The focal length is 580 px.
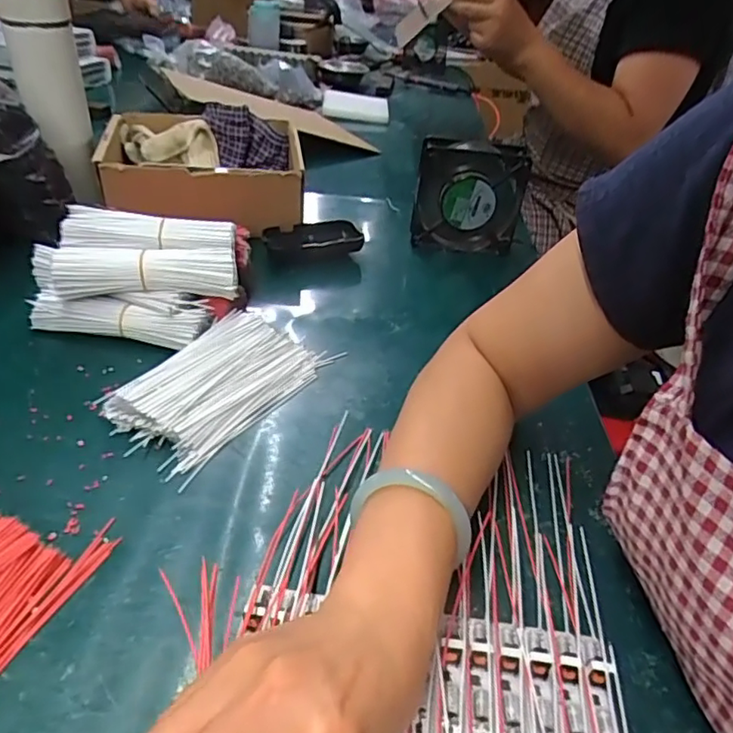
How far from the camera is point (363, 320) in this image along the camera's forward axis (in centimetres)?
56.6

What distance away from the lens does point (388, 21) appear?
7.205ft

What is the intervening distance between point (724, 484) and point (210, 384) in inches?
13.37

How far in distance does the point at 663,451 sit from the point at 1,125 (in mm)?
609

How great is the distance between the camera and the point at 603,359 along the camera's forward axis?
0.361 m

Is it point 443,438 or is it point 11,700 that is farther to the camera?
point 443,438

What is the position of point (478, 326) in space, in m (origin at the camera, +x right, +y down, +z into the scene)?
(0.078, -0.027, 0.404)

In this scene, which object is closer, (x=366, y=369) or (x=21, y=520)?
(x=21, y=520)

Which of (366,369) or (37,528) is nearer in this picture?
(37,528)

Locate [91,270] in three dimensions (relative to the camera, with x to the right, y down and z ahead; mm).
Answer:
(-228, -79, 484)

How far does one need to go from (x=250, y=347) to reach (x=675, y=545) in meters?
0.340

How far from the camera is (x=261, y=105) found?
3.634 ft

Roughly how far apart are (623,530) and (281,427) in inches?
9.56

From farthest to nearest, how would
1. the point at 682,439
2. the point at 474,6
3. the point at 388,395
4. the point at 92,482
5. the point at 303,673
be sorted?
the point at 474,6 > the point at 388,395 > the point at 92,482 > the point at 682,439 > the point at 303,673

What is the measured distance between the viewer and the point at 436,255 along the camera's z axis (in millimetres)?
694

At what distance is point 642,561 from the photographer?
0.301 meters

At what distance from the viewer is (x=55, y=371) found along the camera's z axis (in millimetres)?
469

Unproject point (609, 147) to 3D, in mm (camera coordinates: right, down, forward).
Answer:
(420, -379, 1010)

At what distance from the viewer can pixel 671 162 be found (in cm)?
28.1

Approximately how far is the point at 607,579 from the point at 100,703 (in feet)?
0.930

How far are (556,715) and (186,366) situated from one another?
0.333 meters

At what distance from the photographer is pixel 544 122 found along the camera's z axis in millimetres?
1045

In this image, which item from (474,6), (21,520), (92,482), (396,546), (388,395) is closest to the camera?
(396,546)
